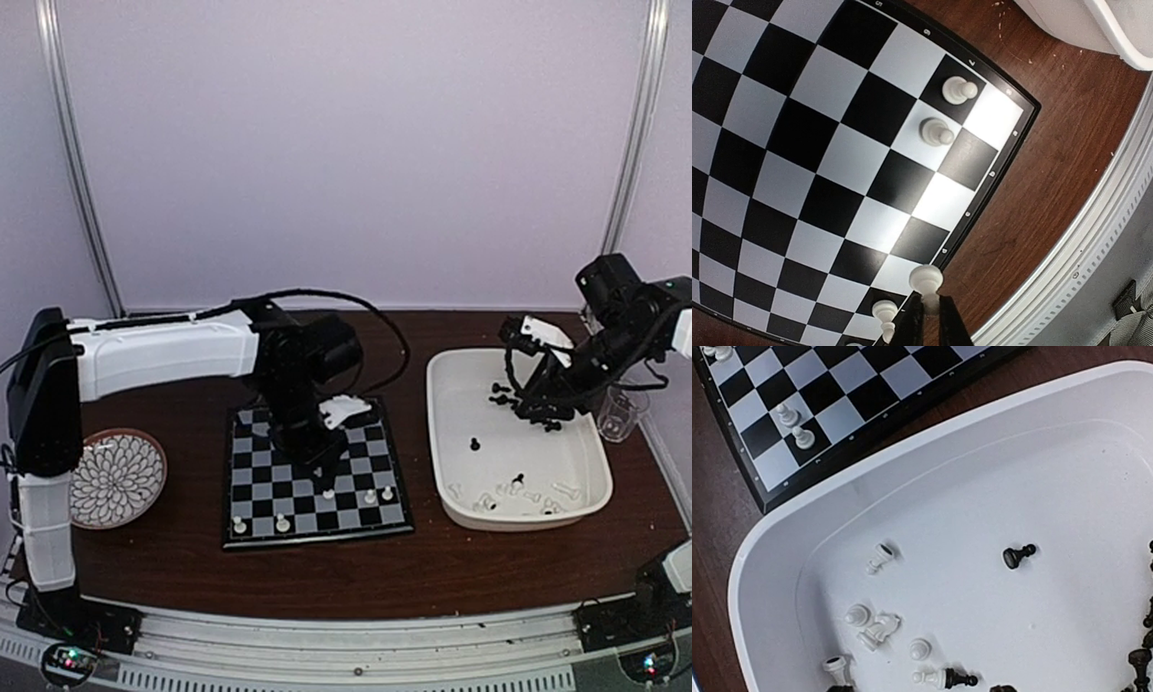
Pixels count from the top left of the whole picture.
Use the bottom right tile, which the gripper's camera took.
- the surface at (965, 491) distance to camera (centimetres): 28.1
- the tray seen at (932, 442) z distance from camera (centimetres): 21.3
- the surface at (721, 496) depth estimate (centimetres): 30.1
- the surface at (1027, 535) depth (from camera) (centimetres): 27.4
